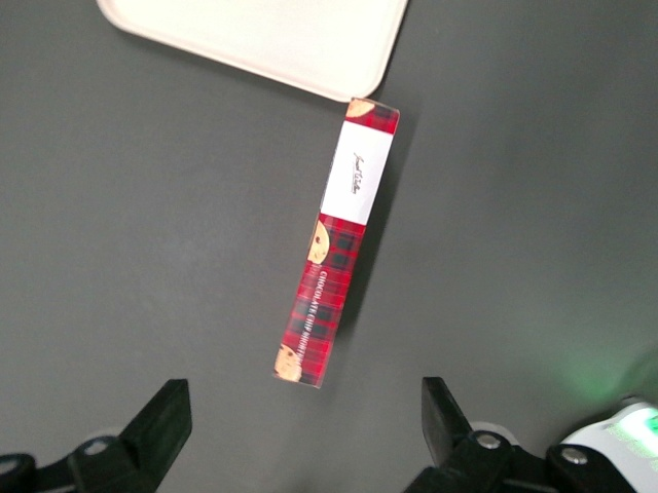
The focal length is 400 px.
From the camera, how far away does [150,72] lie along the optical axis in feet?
1.220

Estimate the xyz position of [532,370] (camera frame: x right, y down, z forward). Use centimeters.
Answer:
(21.6, 12.8, 42.9)

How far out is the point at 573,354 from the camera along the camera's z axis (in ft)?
1.404

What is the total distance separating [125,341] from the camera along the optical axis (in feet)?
1.337

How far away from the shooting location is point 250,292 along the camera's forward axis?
1.326ft

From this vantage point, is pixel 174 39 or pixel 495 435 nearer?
pixel 495 435

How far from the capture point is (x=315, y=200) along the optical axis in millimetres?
393

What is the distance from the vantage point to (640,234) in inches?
16.04

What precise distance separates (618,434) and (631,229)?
226 millimetres

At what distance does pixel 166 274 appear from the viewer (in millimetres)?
399

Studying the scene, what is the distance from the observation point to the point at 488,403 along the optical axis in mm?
432

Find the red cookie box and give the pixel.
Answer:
(339,248)

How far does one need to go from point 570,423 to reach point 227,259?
414 millimetres

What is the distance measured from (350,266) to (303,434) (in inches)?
8.62

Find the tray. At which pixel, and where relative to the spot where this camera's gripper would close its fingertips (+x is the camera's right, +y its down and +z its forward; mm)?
(258, 31), offset (-56, -257, 204)

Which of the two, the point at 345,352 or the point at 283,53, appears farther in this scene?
the point at 345,352

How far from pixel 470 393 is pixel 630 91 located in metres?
0.342

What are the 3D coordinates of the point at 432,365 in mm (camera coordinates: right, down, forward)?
(106, 120, 422)

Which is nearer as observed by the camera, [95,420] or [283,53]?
[283,53]
